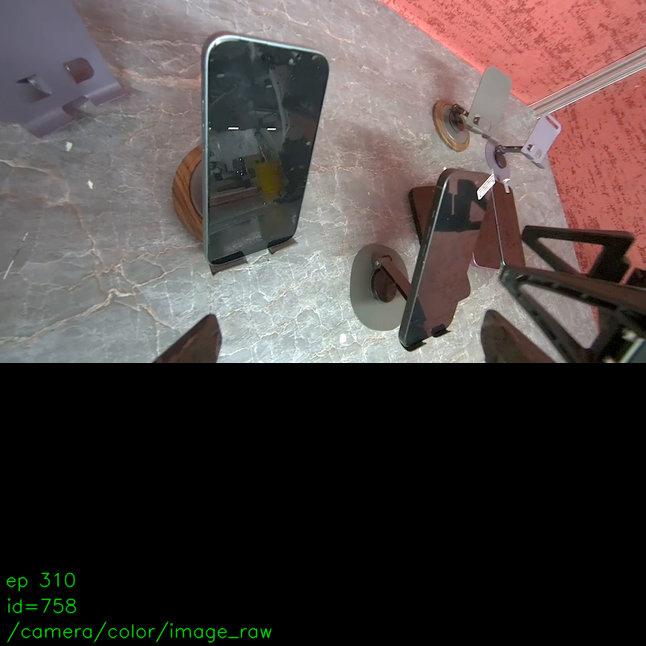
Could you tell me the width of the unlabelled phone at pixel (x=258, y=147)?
2.9 in
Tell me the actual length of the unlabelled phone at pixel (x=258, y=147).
5.9 in
